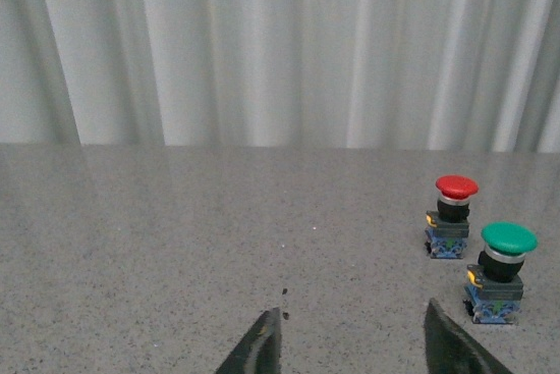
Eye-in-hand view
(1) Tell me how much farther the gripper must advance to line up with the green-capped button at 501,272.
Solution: 6.4 inches in the pointing direction.
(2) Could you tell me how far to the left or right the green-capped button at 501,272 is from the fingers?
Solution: 5.2 inches to the right, roughly.
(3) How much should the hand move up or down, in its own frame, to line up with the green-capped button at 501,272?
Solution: Go 4.1 inches down.
